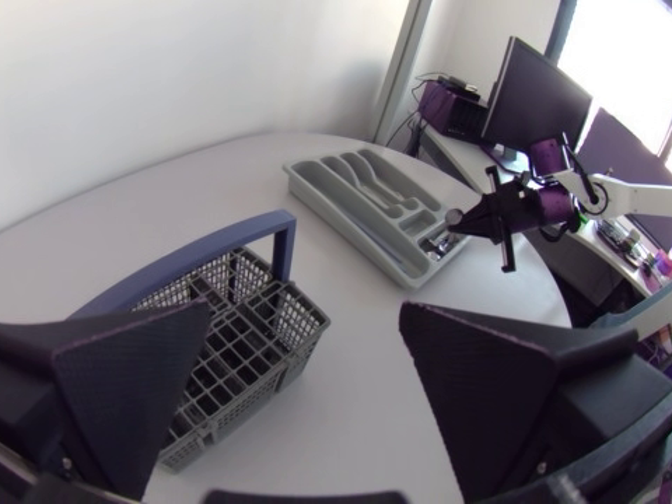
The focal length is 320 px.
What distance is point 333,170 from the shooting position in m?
0.73

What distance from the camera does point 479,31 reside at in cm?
160.6

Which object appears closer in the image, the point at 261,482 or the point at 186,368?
the point at 186,368

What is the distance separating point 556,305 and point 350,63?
3.328 feet

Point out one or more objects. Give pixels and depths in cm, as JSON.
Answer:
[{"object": "basket", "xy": [220, 336], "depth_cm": 26.0}]

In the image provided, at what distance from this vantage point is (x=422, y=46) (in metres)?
1.48

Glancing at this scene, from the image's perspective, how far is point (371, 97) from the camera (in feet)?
4.20

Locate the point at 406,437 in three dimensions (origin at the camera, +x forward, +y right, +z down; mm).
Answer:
(349, 95, 237)

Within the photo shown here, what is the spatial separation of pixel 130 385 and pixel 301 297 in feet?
0.86

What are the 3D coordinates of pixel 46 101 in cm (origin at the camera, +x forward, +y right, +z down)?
(32.4, -48.9, -25.0)

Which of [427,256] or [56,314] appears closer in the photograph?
[56,314]

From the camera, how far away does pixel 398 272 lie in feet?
1.70

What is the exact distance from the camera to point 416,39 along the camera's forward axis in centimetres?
77.1

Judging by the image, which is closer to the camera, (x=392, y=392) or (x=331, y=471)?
(x=331, y=471)

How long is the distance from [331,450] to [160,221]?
45.5 centimetres

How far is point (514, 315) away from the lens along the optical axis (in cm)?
56.7

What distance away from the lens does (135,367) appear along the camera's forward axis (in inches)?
2.29

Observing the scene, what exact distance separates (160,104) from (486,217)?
658 mm
